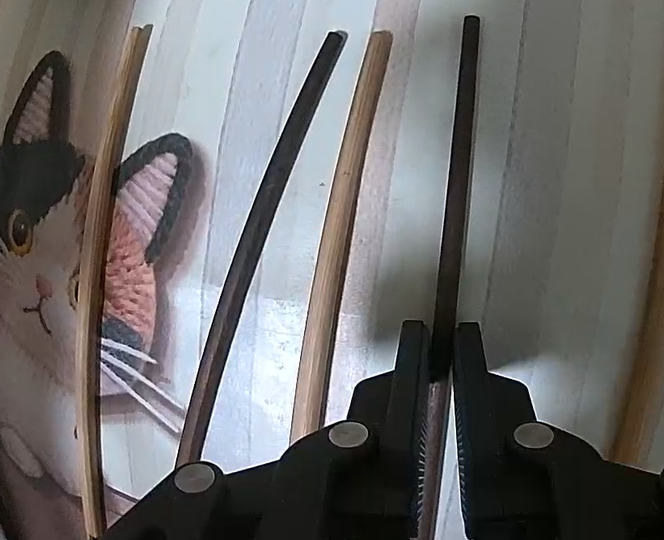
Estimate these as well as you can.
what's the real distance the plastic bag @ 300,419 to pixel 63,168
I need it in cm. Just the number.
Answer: Plastic bag not visible.
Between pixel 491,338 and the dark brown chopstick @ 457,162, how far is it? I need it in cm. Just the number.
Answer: 4.9
